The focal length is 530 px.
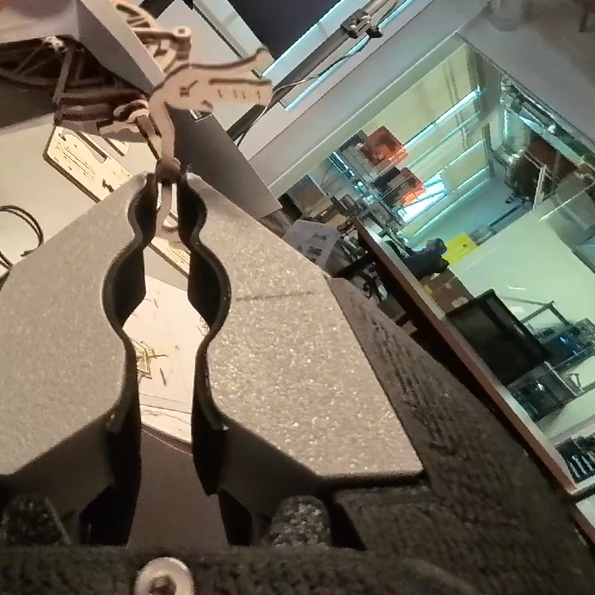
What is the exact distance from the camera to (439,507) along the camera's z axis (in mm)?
70

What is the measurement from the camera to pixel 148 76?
0.479 ft

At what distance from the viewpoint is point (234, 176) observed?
25.79 inches

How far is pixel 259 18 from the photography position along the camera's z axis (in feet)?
6.800

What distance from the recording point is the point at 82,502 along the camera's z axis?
7.4 cm

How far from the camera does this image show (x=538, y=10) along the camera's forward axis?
509.4 centimetres

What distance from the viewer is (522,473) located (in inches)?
3.00

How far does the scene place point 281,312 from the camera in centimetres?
9.2

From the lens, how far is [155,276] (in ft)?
1.151
